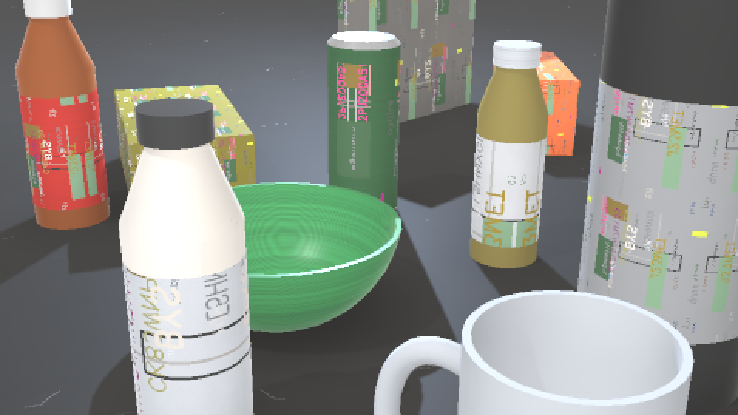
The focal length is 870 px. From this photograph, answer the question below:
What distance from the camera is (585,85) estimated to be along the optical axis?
3.555ft

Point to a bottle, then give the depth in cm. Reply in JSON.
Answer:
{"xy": [187, 293], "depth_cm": 34.6}

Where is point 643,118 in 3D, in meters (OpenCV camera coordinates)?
(0.121, -0.039, 0.378)

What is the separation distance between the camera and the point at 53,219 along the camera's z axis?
0.63 metres

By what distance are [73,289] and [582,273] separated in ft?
1.02

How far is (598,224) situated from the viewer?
1.359ft

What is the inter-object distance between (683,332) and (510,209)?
177mm

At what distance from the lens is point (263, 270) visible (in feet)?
1.82

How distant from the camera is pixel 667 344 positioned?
284 millimetres

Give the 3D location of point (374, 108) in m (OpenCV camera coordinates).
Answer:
(0.004, -0.071, 0.618)

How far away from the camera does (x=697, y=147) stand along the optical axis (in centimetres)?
36.9

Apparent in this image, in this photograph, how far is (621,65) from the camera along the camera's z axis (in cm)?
38.3

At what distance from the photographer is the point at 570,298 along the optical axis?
30.7 cm
